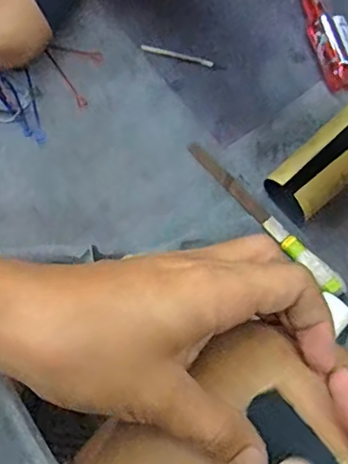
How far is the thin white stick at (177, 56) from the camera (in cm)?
82.6
